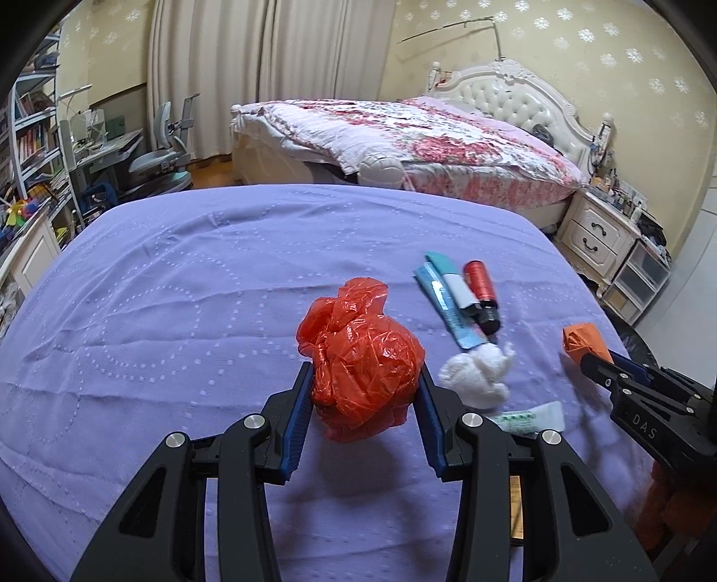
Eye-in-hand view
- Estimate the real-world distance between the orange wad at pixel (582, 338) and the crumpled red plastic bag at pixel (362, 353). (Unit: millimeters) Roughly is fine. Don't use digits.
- One hundred ninety millimetres.
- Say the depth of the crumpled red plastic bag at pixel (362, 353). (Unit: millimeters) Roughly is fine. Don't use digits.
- One hundred three millimetres.
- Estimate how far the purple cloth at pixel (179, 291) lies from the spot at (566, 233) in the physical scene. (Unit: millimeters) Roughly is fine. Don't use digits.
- Two thousand thirty-five millimetres.
